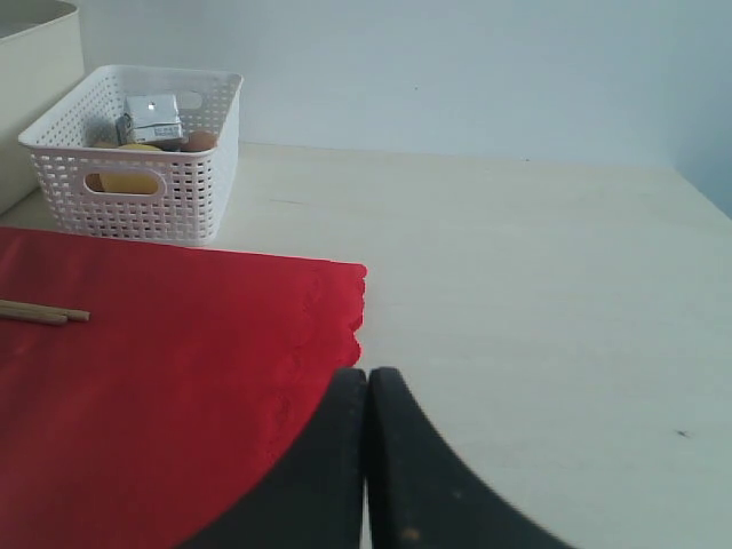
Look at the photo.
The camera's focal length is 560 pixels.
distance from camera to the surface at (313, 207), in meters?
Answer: 0.558 m or so.
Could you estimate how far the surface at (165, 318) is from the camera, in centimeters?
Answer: Roughly 39.0 cm from the viewpoint.
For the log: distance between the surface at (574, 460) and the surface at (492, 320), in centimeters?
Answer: Roughly 12.5 cm in a straight line.
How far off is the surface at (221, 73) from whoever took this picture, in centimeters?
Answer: 60.2 cm.
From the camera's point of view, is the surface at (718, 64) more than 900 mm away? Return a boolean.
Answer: False
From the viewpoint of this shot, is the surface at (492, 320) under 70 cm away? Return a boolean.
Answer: True
